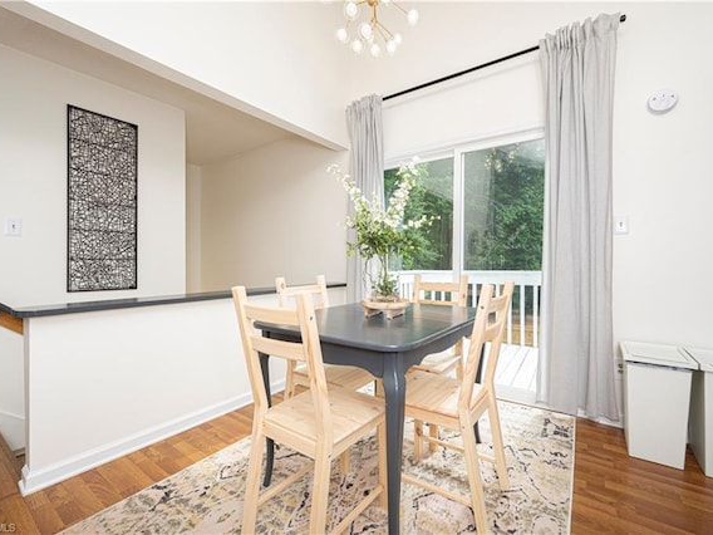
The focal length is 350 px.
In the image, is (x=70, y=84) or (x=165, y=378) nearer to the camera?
(x=165, y=378)

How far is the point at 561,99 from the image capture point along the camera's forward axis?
7.48ft

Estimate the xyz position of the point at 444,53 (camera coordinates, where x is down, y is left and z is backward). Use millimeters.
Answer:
(-1834, -760, -2952)

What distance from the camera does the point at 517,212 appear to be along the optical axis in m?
2.63

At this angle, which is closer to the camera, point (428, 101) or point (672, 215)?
point (672, 215)

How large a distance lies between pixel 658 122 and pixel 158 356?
3.35 metres

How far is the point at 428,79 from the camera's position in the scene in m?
3.04

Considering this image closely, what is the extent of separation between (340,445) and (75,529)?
3.84ft

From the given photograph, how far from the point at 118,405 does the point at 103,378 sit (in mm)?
182

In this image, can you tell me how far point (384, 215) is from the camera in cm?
172

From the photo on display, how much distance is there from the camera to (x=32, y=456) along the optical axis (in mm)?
1659

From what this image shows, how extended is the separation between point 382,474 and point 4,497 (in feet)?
5.64

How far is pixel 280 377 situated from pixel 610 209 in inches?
107

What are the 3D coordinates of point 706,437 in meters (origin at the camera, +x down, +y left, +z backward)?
(0.84, -1.72, -1.67)

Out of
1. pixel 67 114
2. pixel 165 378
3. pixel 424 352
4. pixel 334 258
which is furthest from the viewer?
pixel 334 258

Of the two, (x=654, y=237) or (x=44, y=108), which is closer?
(x=654, y=237)

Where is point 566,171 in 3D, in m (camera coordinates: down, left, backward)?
(-0.63, -1.39, -2.25)

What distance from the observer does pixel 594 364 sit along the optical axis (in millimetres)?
2172

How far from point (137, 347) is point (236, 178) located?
10.7 feet

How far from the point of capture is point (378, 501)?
4.96ft

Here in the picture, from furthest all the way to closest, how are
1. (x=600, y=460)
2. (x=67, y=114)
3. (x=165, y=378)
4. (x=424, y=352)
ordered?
(x=67, y=114) > (x=165, y=378) > (x=600, y=460) > (x=424, y=352)

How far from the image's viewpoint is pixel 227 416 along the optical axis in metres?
2.44

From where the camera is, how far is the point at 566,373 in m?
2.27
